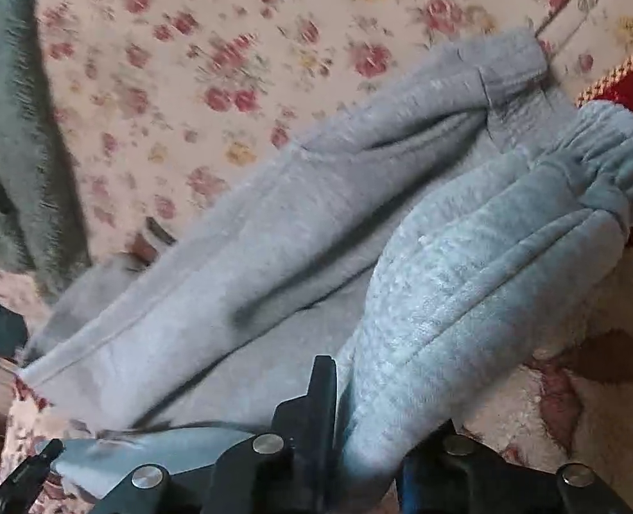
closer one? the spot at (531, 116) / the spot at (180, 268)
spot at (531, 116)
How far away from the viewer does the spot at (199, 259) sit (centimetres)? A rough figure will do. Number only.
27
Checking: how far is the spot at (149, 17) from my camera right now (centimetres)? A rough figure will do. Number only.
30
What distance separates the spot at (389, 220) from the camera (centimetres)? A rough figure will do. Number only.
25
